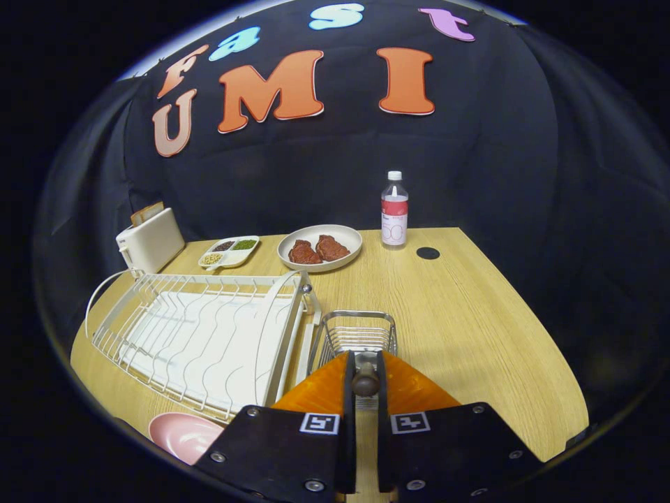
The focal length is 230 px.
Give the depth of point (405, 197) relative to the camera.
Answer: approx. 17.2 in
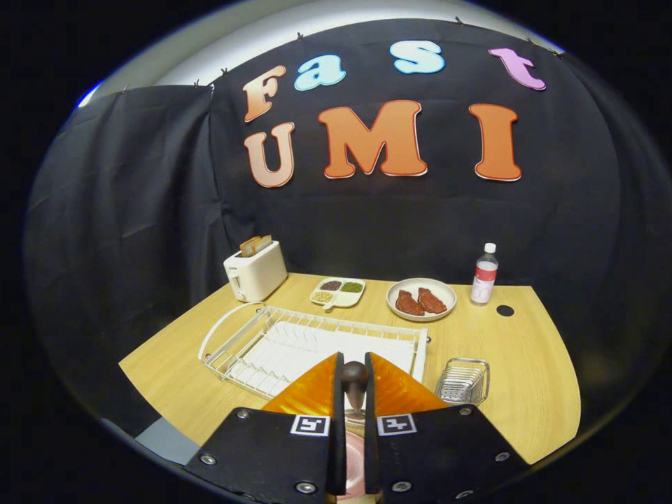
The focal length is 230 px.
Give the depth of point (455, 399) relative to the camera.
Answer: approx. 10.3 in
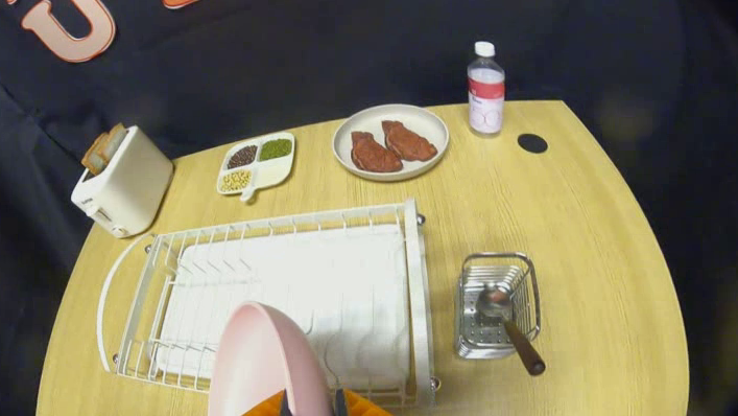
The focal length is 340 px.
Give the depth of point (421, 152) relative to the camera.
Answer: approx. 21.3 in
